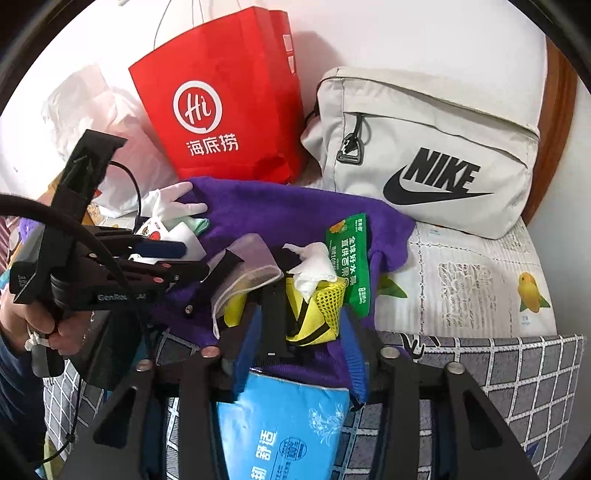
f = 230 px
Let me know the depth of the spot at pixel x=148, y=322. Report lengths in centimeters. The camera is 22 centimeters from the spot at pixel x=148, y=322.
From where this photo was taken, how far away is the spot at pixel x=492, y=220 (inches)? Looks like 9 inches.
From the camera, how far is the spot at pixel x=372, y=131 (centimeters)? It's roughly 23 centimeters from the lens.
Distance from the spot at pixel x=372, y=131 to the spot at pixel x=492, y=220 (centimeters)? ~19 centimeters
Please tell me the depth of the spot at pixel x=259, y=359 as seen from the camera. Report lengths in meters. Roughly 0.16 meters.
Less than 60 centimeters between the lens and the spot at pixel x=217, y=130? yep
